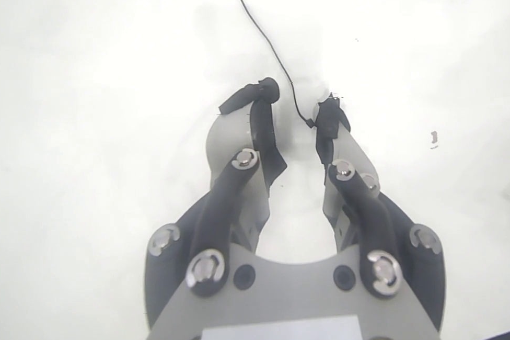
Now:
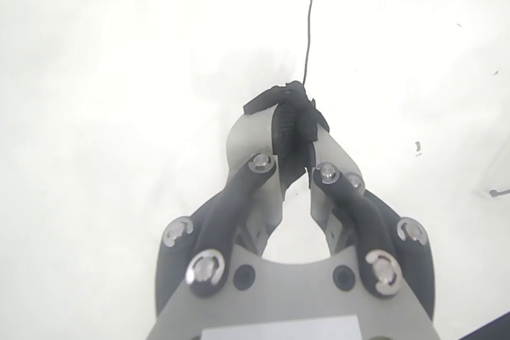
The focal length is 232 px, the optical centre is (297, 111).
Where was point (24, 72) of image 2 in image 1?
out of view
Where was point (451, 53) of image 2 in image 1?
[492, 14]
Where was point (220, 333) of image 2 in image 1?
on the gripper
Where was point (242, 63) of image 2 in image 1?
[208, 27]
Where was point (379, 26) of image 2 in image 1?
out of view
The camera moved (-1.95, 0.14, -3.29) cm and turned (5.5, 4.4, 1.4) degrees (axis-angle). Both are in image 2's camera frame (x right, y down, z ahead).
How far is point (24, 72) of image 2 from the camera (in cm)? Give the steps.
Same point in image 1: out of view, so can't triangulate
Depth by eye: about 14.1 cm
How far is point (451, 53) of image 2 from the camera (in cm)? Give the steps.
Same point in image 1: (492, 14)
Lens distortion: small
Corrected for the turn = (492, 14) rotated by (-5.5, -4.4, -1.4) degrees = (456, 40)
Shift in y = 40 - 53 = -13 px
Pixels from centre = 40 - 111 = -71 px
Depth = (focal length * move down - pixels from centre * move ahead) / shift = (232 * 0.14 - (-71) * (-3.29)) / (-13) = (32.48 - 233.59) / (-13) = -201.11 / (-13) = 15.5 cm
